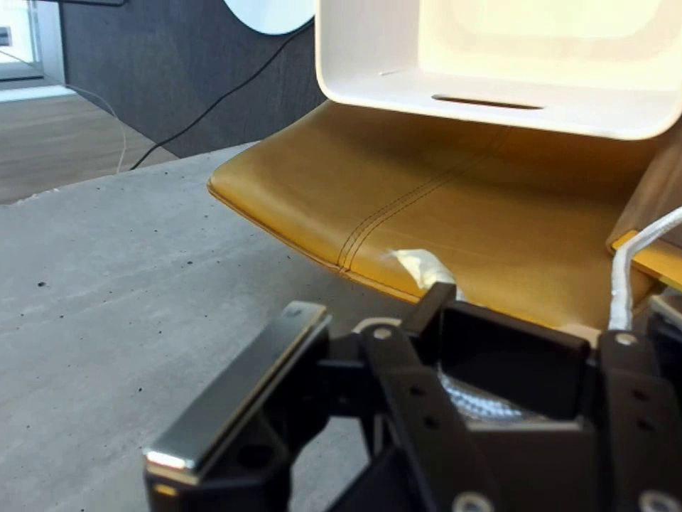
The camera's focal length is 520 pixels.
1. For this photo, is the spot at (550, 488) or the spot at (542, 38) closer to the camera?
The spot at (550, 488).
2. Let me know the depth of the spot at (311, 121).
Roughly 21.4 inches.
3. How far is the spot at (62, 476) from where the picture was taken?
Roughly 14.7 inches.
